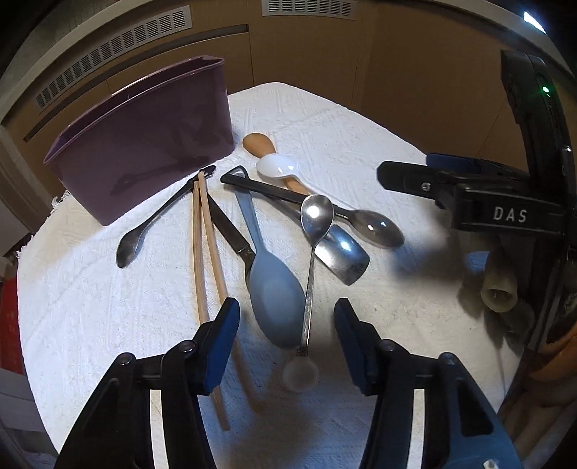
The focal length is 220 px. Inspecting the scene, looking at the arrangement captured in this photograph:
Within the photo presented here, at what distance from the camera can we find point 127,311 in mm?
149

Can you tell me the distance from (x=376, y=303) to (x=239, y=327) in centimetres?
10.3

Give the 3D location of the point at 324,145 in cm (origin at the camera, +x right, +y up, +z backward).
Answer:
(4.7, 12.6, -25.7)

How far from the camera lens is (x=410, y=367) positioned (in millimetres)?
62

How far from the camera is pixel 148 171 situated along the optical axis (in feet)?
0.67

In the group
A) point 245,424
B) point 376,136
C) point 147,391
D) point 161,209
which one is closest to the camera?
point 147,391

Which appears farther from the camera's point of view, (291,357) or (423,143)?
(423,143)

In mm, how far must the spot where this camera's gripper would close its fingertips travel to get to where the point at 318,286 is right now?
42

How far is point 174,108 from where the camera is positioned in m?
0.17

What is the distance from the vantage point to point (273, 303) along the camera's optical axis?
0.15 meters

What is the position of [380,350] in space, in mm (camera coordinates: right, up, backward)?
(37, -41, -75)

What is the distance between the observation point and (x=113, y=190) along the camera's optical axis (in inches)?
7.28

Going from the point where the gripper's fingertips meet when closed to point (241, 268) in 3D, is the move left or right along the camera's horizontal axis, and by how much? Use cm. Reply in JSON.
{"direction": "left", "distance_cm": 3.6}

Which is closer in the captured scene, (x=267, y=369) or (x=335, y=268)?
(x=267, y=369)

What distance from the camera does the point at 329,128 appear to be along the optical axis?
281 mm

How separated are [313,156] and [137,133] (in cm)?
19.7

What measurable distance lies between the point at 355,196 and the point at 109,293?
0.26 metres

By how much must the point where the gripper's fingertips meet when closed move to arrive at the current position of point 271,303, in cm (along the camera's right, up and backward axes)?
(-1.0, -0.5, -1.7)

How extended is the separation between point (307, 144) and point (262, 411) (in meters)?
0.28

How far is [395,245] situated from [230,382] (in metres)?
0.17

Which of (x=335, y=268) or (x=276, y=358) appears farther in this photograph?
(x=335, y=268)

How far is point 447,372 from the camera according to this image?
0.06 m

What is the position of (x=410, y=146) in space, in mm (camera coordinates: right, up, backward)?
(183, 147, -269)

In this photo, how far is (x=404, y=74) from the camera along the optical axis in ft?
1.54

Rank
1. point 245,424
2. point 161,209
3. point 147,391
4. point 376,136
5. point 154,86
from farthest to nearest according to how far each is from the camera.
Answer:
point 376,136 → point 161,209 → point 154,86 → point 245,424 → point 147,391

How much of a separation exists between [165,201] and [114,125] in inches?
4.06

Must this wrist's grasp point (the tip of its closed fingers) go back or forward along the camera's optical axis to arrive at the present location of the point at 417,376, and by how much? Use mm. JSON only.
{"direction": "back", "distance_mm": 67}
